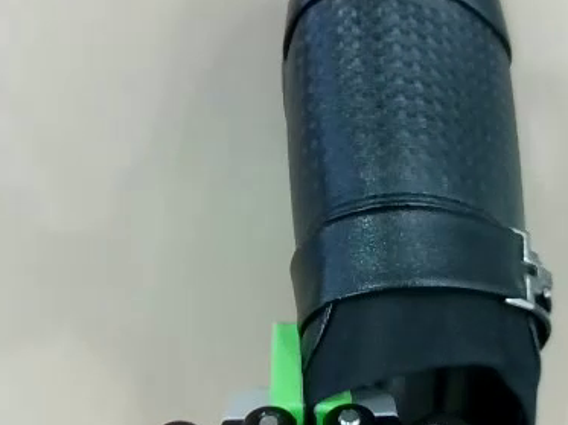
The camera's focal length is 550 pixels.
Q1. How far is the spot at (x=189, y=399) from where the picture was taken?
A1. 0.290 metres

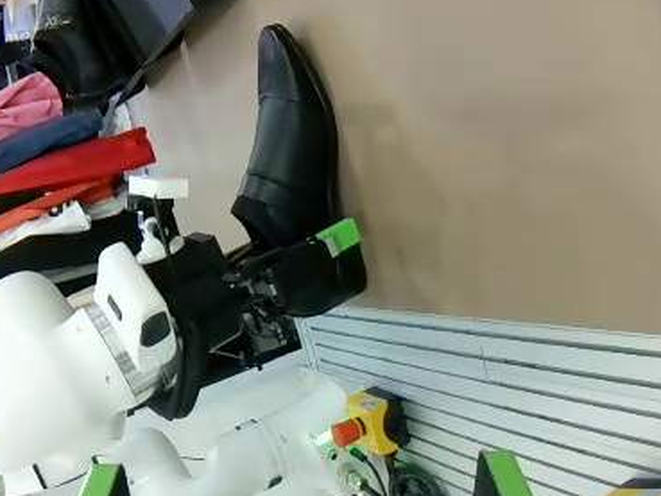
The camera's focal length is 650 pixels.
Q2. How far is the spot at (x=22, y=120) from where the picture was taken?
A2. 1.946 metres

